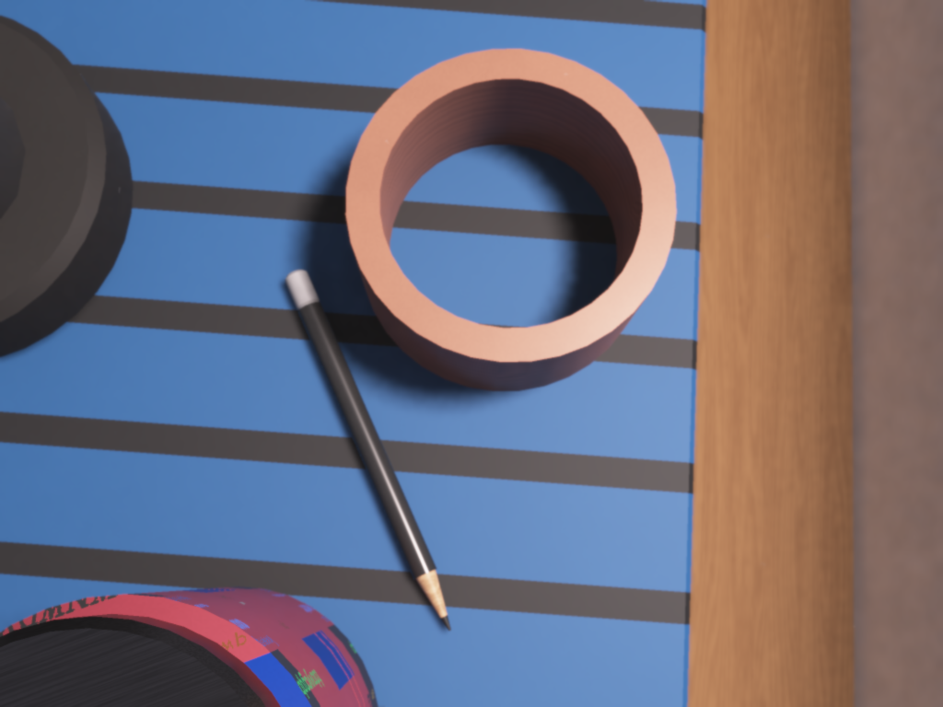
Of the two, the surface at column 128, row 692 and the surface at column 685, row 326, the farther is the surface at column 685, row 326.
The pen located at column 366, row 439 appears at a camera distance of 0.322 meters.
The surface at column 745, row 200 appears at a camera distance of 1.002 meters.
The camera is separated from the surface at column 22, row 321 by 0.312 meters.
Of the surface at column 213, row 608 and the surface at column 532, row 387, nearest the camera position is the surface at column 213, row 608.
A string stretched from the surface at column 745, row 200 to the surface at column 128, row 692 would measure 0.908 meters.
